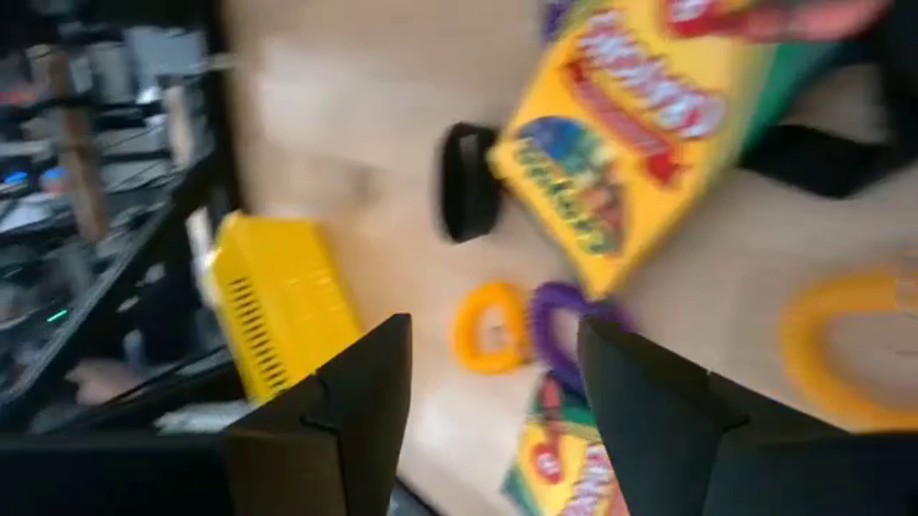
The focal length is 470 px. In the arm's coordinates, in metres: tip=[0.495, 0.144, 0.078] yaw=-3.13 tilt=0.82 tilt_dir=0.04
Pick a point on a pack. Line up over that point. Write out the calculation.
Pack: at (631, 121)
Where the gripper would land: (627, 266)
Gap right in the image ~ -0.008 m
Gap up in the image ~ 0.043 m
Image right, in the arm's axes = (cos(yaw), sin(yaw)) = (cos(-3.13), sin(-3.13)) = (-1.000, -0.012)
Image up, in the arm's axes = (-sin(yaw), cos(yaw)) = (0.012, -1.000)
Move = gap right * image right + gap up * image up = -0.008 * (-1.000, -0.012) + 0.043 * (0.012, -1.000) = (0.009, -0.043) m
Goal = tip + move = (0.495, 0.144) + (0.009, -0.043) = (0.504, 0.101) m
Length of the move = sqrt(0.009**2 + (-0.043)**2) = 0.044 m
Lined up before the move (within 0.02 m)? 0.044 >= 0.02, so no
